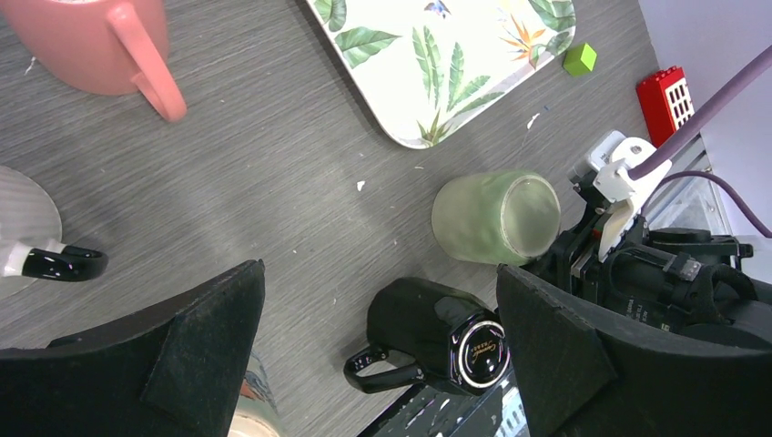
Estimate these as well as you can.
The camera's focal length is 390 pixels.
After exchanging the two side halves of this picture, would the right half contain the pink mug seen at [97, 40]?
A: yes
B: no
A
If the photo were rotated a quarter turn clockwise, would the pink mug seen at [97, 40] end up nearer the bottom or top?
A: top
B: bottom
A
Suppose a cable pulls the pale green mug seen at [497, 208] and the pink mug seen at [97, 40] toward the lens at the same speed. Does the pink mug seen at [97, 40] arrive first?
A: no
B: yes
B
